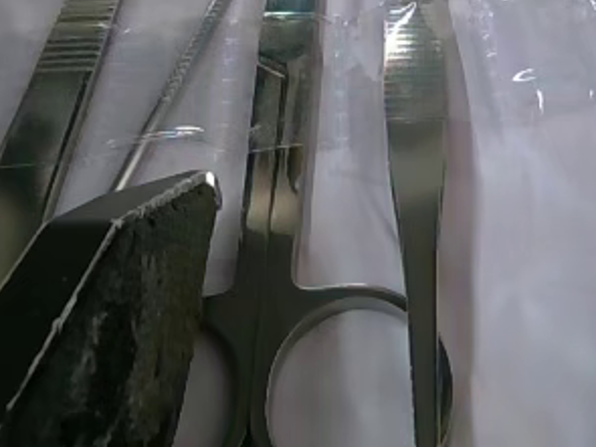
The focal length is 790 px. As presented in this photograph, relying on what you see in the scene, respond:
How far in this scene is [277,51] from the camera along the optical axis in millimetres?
131

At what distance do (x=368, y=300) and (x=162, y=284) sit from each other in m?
0.03

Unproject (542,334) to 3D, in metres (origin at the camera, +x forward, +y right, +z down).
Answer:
(0.093, 0.029, 0.013)

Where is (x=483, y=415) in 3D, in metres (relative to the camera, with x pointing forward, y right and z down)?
(0.090, 0.021, 0.022)

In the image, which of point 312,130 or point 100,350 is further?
point 312,130

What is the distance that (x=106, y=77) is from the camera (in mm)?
132

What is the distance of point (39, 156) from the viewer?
12.2 centimetres

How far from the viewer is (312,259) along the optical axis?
0.348 feet

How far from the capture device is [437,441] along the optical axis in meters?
0.09

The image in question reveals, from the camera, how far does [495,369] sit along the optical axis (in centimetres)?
9.2

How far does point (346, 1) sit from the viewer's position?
0.447ft

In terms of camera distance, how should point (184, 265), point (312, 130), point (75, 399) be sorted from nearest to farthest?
point (75, 399)
point (184, 265)
point (312, 130)

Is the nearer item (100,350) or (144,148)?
(100,350)

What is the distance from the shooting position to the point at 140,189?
0.10 meters

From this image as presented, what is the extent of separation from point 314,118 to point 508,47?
0.107 ft

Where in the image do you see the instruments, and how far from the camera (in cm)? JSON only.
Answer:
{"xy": [277, 134], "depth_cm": 12.0}

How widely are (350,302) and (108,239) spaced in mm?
37
